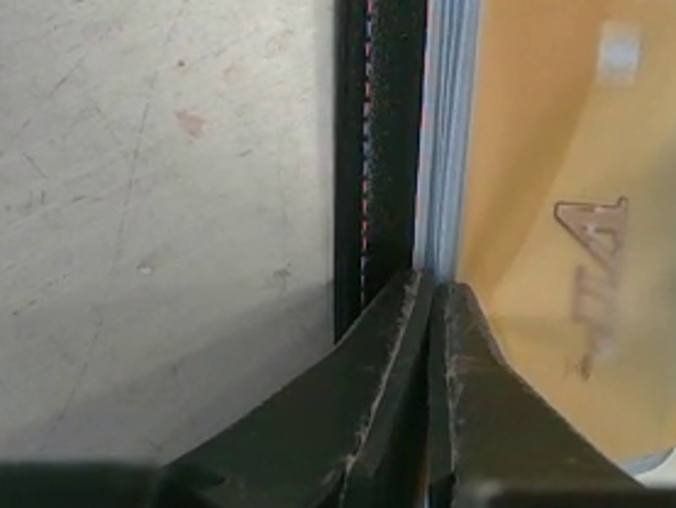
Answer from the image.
farthest of point (250, 401) and point (25, 120) ... point (250, 401)
distance camera to point (286, 333) ... 0.145 m
depth excess of point (255, 291) over point (276, 413) ... 0.048 m
